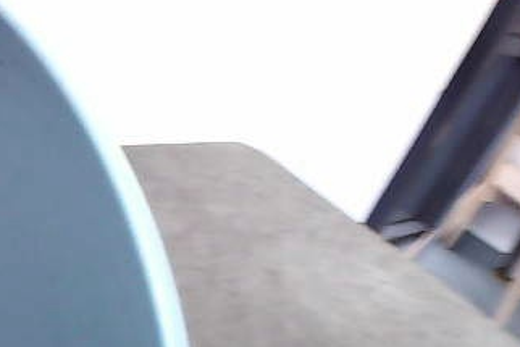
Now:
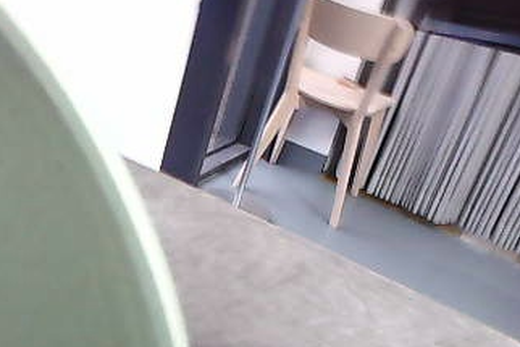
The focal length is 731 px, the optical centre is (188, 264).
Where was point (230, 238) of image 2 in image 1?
[452, 320]
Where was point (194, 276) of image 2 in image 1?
out of view
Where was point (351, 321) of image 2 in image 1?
out of view
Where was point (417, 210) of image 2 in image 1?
out of view
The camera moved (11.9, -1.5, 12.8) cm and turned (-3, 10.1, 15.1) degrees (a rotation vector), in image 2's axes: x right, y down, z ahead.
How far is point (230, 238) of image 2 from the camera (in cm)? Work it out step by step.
Same point in image 1: (452, 320)
Lens distortion: small
Corrected for the turn = (452, 320) rotated by (3, -10.1, -15.1) degrees = (315, 229)
Parallax in x = 315 - 230 = 85 px
Pixels from centre = 315 - 188 = 127 px
Depth = (focal length * move right - pixels from centre * move ahead) / parallax = (731 * 11.9 - 127 * 12.8) / 85 = (8698.9 - 1625.6) / 85 = 7073.3 / 85 = 83.2 cm
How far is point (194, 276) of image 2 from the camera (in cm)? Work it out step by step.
Same point in image 1: out of view, so can't triangulate
Depth ~ 74.1 cm
